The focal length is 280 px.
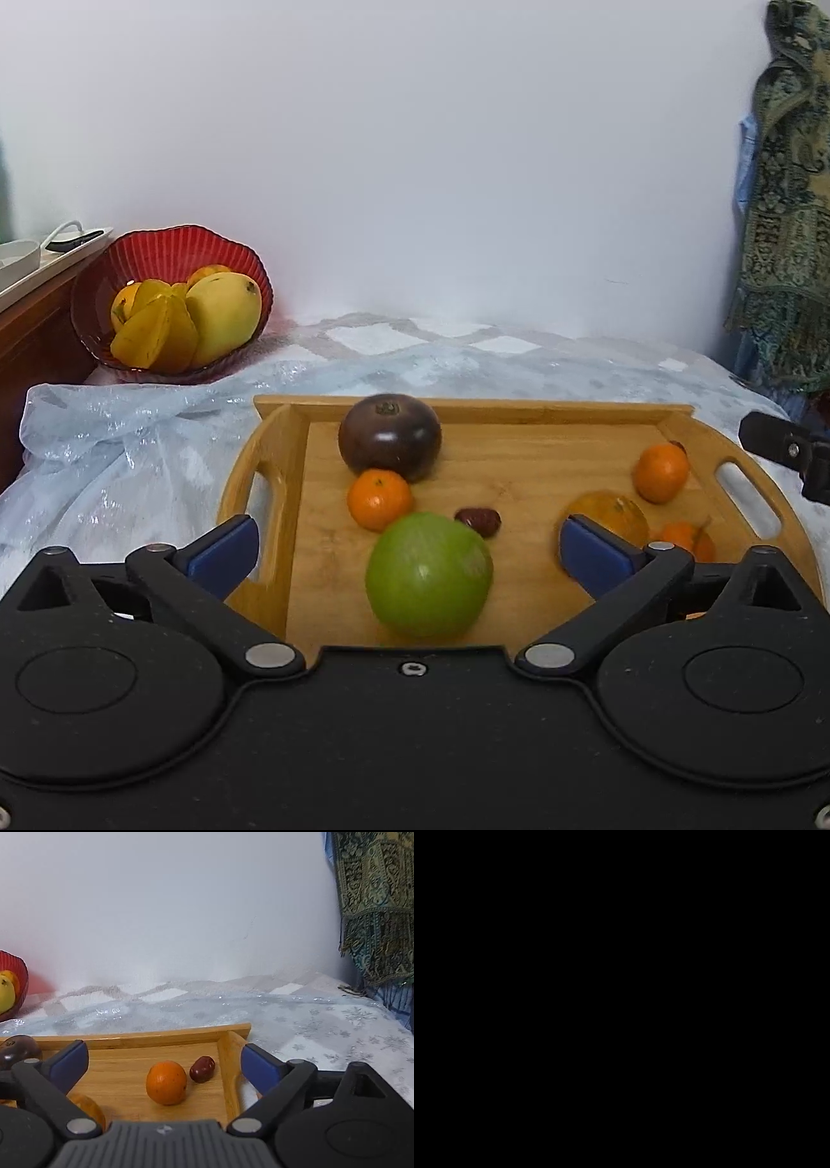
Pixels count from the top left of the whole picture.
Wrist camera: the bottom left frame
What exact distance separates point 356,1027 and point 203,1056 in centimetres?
23.6

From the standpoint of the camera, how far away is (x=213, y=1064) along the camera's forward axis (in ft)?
0.945

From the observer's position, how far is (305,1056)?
0.321m

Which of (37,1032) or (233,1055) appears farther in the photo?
(37,1032)

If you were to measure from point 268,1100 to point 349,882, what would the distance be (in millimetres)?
603

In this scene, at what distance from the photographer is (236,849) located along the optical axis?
52.5cm

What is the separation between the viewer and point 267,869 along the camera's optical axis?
54.8 cm

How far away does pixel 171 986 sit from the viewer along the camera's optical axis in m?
0.595

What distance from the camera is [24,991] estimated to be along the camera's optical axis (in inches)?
18.70

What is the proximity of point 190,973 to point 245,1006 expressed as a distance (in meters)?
0.215

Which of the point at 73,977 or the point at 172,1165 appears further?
the point at 73,977

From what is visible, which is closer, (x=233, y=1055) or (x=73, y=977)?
(x=233, y=1055)

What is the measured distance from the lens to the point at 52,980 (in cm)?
61.4

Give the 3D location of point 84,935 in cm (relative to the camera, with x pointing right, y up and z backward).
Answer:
(-27.1, 14.2, -57.6)

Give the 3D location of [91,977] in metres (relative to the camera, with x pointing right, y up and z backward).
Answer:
(-0.268, 0.051, -0.620)

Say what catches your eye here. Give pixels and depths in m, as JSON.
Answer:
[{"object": "date", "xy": [202, 1068], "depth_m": 0.280}]

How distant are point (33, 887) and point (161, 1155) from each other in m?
0.660

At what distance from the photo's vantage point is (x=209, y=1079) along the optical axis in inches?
11.31
